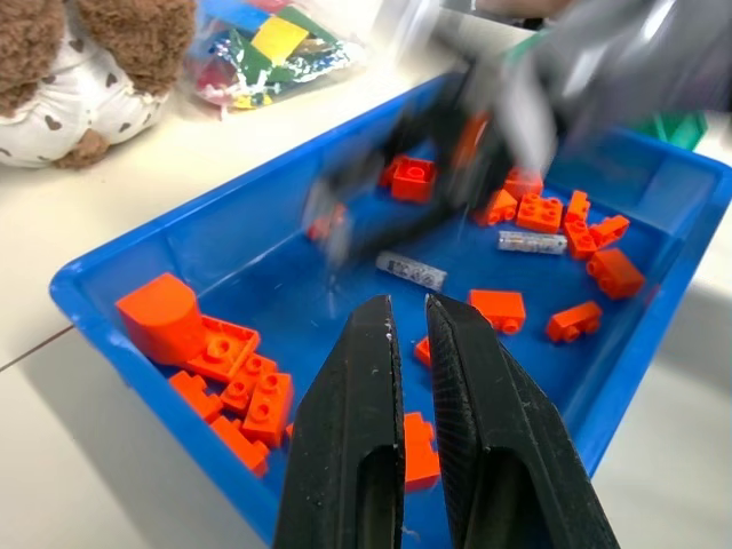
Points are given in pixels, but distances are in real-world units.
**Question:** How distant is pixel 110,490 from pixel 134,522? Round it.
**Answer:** My estimate is 0.02 meters.

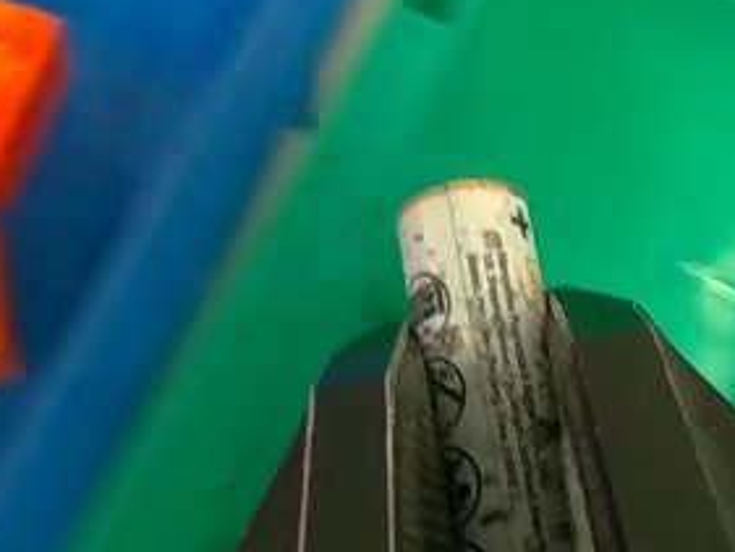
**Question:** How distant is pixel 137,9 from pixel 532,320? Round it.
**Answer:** My estimate is 0.13 meters.

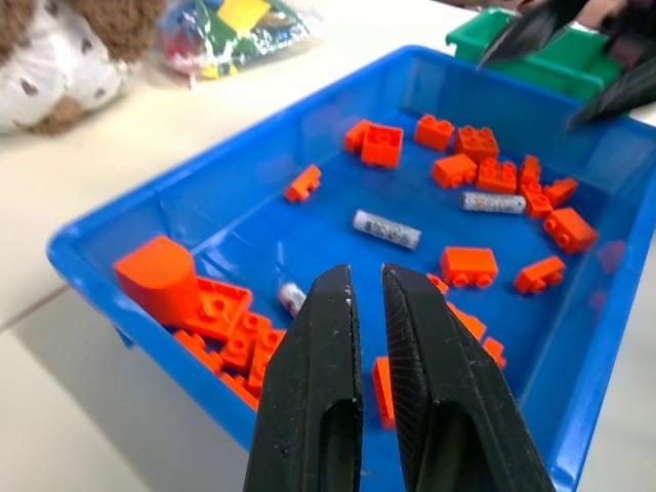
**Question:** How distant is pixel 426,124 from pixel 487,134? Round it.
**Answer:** My estimate is 0.05 meters.

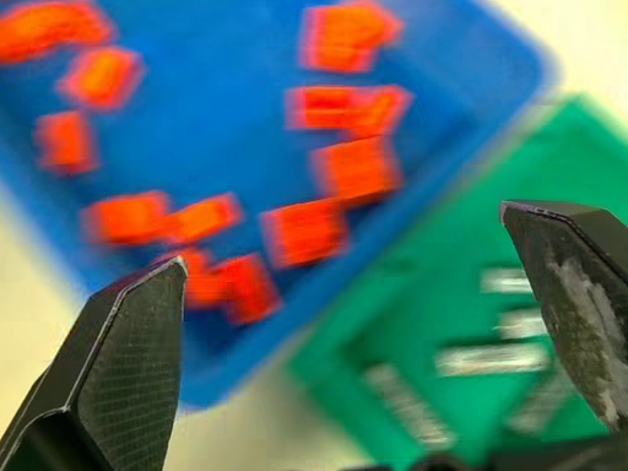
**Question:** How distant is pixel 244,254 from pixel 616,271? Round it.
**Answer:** My estimate is 0.18 meters.

